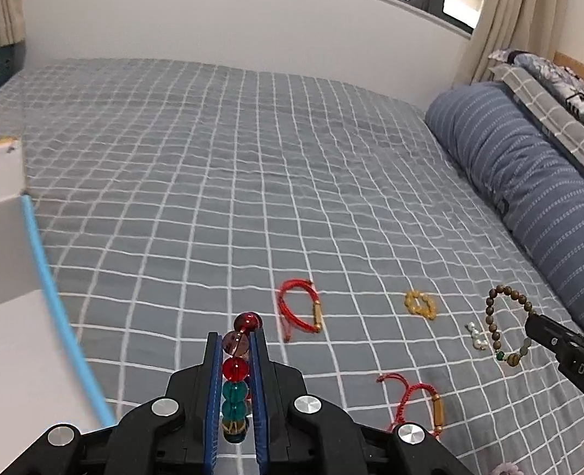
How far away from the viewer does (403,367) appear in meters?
0.33

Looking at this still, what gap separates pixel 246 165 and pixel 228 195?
0.389 ft

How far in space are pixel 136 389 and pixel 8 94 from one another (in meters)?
1.03

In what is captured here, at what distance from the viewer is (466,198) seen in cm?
79.4

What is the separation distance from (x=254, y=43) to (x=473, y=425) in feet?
3.83

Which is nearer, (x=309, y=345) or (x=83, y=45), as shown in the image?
(x=309, y=345)

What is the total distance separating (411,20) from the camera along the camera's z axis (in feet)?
3.27

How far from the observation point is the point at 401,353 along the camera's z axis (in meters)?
0.34

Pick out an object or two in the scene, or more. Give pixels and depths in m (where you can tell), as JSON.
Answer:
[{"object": "grey checked bedspread", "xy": [209, 177], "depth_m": 0.553}, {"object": "striped blue pillow", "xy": [551, 200]}]

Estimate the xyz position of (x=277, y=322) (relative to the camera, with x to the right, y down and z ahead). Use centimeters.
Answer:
(-1.3, 8.7, 33.6)

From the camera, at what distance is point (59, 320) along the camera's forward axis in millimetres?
153

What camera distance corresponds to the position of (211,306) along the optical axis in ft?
1.10

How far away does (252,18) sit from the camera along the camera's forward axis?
95.2cm

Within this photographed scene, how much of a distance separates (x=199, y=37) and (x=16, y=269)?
101.3 centimetres

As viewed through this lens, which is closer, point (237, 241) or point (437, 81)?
point (237, 241)

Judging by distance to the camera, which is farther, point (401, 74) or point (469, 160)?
point (401, 74)

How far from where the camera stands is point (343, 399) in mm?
284

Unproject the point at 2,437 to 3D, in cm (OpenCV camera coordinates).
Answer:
(-22.8, 16.2, 15.7)
